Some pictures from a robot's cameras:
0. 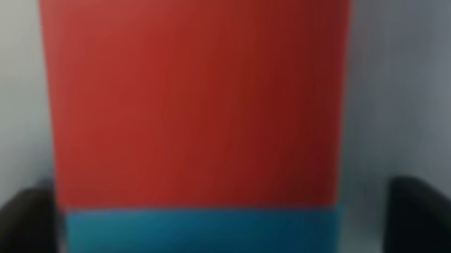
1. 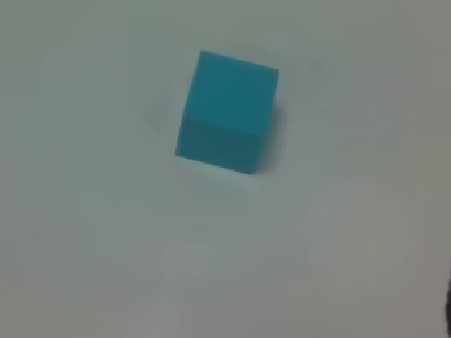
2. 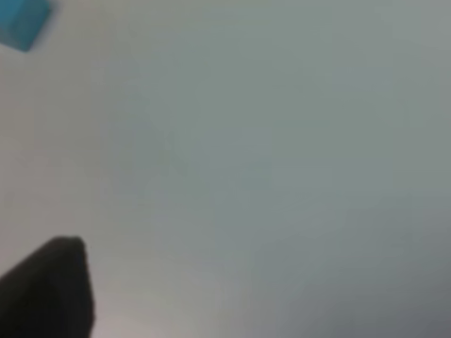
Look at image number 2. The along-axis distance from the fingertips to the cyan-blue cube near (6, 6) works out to 29.7 cm.
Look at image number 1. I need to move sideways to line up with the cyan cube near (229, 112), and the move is 5.3 cm right.
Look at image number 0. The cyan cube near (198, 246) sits 2.8 cm from the gripper's fingertips.
